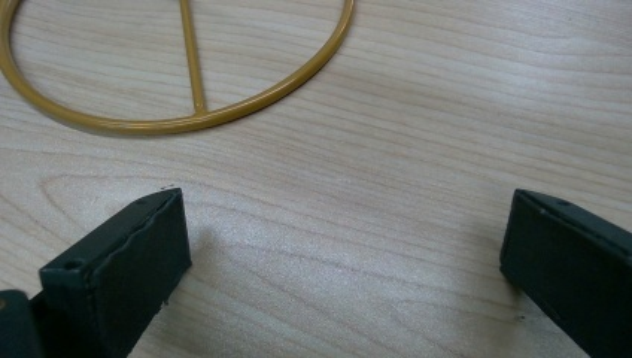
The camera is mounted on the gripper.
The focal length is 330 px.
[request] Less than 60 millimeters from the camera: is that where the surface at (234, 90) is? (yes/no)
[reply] no
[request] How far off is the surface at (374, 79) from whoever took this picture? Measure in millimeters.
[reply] about 124 millimeters
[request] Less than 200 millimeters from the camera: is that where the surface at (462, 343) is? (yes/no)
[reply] yes
